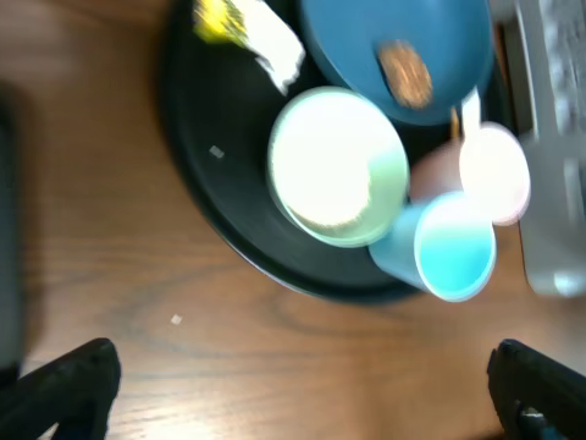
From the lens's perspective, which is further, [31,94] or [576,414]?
[31,94]

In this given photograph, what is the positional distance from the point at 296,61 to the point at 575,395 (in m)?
0.304

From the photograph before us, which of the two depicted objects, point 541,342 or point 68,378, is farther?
point 541,342

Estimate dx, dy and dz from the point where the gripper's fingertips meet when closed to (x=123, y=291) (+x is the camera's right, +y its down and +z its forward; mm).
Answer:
(-122, 17, 189)

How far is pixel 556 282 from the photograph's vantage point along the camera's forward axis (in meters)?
0.416

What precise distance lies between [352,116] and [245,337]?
0.194 metres

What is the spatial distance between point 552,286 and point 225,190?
1.208ft

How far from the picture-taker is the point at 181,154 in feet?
0.983

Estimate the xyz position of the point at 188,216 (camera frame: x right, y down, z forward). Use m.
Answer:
(-0.079, -0.002, 0.306)

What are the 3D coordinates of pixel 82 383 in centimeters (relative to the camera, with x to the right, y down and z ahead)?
(-4.2, 3.2, 8.0)

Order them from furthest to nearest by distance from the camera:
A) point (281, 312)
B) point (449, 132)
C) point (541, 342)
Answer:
point (541, 342) → point (449, 132) → point (281, 312)

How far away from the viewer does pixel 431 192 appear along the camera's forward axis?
0.334 m

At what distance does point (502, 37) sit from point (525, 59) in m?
0.052

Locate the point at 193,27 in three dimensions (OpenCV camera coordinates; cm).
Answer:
(-7.7, -15.0, 31.1)

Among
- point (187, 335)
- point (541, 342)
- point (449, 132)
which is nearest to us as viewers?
point (187, 335)

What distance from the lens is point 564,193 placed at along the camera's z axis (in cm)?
39.6

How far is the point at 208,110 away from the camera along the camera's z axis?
31.4 centimetres

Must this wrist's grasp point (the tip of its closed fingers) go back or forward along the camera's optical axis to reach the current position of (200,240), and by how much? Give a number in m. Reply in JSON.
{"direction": "forward", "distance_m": 0.213}

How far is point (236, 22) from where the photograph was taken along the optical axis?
1.009 ft

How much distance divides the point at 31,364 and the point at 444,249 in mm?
317

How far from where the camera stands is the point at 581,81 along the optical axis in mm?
378

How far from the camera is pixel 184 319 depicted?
11.74 inches

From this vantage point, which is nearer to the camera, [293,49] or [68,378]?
[68,378]

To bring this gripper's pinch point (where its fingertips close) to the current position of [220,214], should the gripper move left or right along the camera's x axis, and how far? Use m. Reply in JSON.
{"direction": "left", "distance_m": 0.058}

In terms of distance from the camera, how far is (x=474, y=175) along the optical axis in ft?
1.000

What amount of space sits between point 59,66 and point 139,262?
148 millimetres

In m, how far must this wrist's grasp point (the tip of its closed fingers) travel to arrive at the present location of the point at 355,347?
0.272
